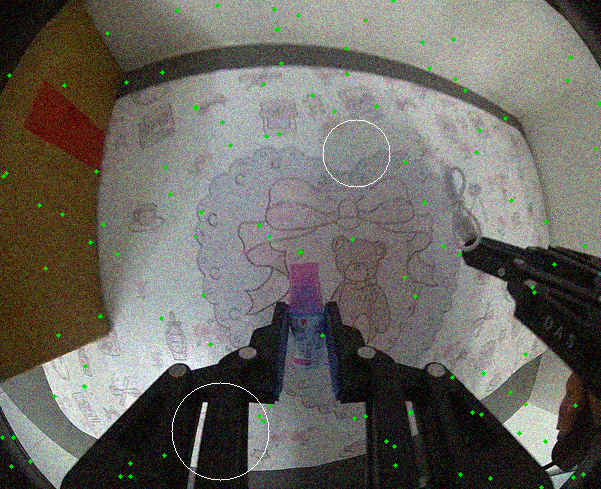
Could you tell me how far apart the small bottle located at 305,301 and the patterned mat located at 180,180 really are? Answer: ~0.125 m.
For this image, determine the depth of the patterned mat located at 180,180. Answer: ~0.147 m.
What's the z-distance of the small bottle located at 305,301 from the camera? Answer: ~0.110 m.
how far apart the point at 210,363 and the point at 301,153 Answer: ~0.168 m.
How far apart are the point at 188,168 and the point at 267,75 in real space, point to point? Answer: ~0.110 m.
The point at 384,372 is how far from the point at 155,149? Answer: ~0.206 m.
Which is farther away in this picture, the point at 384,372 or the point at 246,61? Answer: The point at 246,61.
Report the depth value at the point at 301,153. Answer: ~0.162 m.
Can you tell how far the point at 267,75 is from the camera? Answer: ~0.162 m.
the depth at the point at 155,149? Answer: ~0.144 m.
